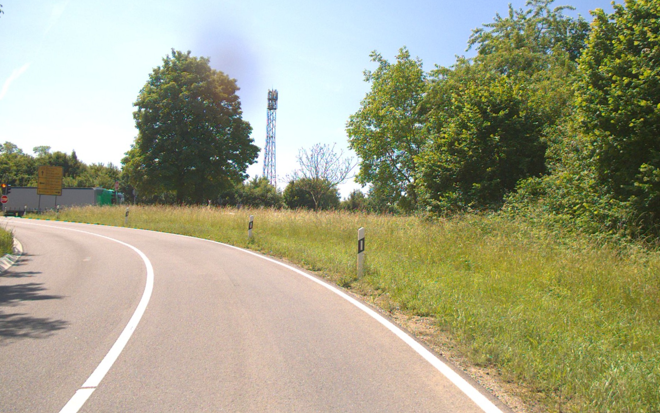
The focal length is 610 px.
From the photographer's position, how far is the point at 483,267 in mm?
12567

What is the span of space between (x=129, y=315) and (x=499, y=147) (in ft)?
51.2

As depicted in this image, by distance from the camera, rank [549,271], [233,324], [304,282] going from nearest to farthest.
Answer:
[233,324] → [549,271] → [304,282]

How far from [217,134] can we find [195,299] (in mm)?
48460

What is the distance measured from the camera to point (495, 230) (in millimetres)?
13819

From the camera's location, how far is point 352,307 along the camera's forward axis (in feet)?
28.7

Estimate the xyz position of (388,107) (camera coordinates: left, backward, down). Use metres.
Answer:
(-2.69, -27.90, -4.34)

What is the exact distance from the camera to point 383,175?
31.1m

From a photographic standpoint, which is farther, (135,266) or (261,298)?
(135,266)

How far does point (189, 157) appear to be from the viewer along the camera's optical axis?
172ft

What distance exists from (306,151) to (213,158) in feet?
66.7

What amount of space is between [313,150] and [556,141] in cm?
1762

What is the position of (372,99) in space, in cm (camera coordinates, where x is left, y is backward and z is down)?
(-217, -3151, -526)

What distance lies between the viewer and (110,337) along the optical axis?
22.1ft

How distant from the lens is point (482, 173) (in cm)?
2157

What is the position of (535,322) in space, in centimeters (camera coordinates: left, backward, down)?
(-231, -685, 124)

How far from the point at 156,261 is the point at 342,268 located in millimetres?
4798

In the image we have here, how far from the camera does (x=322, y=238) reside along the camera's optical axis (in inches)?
895

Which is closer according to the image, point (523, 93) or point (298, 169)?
point (523, 93)

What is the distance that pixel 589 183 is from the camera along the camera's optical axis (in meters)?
12.8

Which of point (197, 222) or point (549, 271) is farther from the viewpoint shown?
point (197, 222)

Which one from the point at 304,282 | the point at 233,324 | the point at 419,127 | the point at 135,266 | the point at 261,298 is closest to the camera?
the point at 233,324

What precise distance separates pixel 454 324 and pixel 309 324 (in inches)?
69.8
